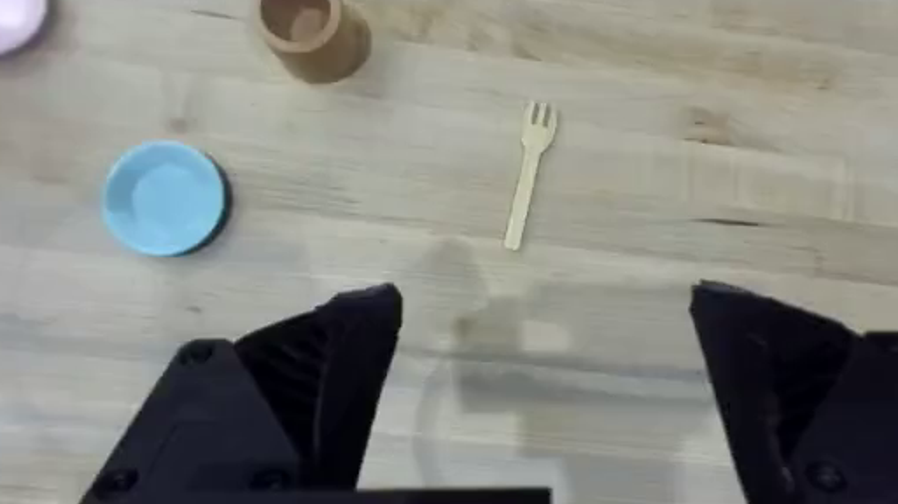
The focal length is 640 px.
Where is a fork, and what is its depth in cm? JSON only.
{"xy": [529, 174], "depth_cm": 46.7}
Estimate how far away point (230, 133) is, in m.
0.454
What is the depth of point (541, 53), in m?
0.480
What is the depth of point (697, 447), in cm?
46.5
